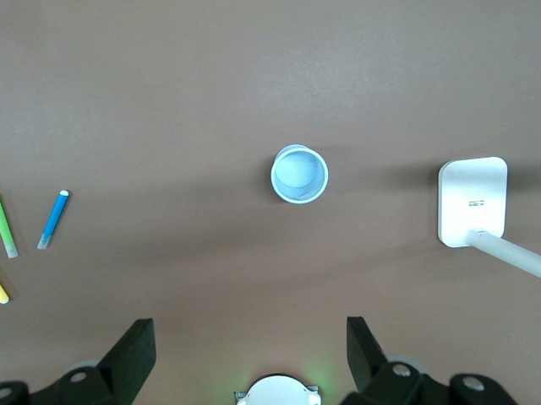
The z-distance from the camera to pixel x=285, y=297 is 674 mm.
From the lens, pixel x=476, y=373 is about 714 mm away.
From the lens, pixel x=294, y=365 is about 713 mm away.
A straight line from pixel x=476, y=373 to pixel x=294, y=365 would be 401 mm long.
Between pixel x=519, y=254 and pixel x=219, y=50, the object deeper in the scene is pixel x=219, y=50.
